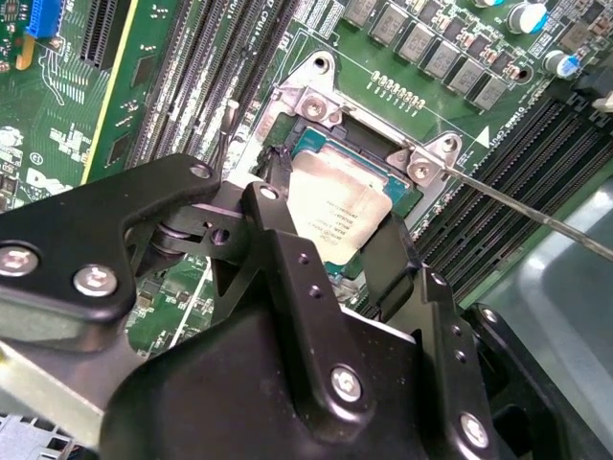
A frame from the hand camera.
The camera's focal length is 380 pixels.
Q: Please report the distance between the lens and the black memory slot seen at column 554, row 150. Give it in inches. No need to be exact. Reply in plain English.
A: I'd say 6 inches.
